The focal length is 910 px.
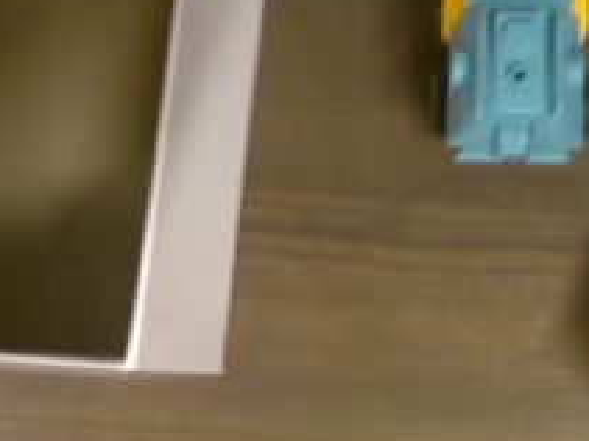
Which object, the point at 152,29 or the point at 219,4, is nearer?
the point at 219,4

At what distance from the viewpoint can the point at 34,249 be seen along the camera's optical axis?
1.354ft

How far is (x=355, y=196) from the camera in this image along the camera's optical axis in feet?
1.28

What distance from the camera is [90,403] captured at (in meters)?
0.40

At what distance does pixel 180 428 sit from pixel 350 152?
0.445 ft

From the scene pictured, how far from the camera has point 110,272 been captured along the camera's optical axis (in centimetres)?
40.4

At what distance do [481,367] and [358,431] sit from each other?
56mm

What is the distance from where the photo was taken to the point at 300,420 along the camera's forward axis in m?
0.38

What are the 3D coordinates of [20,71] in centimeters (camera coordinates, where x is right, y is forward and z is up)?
(-12.5, 42.8, 7.0)

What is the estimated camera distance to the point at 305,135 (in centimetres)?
40.0

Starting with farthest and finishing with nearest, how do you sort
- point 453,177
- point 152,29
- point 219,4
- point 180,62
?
point 152,29
point 453,177
point 219,4
point 180,62

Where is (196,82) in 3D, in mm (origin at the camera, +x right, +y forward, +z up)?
(-34, 326, 50)

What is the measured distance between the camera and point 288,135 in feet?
1.32

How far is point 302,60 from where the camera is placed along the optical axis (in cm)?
40.6

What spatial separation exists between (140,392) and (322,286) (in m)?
0.09

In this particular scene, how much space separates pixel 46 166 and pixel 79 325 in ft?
0.24

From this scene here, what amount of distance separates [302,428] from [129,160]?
0.14 m

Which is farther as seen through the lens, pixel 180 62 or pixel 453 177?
pixel 453 177

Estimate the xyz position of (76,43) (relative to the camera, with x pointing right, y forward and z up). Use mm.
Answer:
(-99, 424, 82)

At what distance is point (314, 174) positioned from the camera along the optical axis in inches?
15.60

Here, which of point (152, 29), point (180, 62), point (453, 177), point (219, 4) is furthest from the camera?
point (152, 29)

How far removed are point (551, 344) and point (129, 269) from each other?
18.1 centimetres

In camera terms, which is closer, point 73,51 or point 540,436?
point 540,436
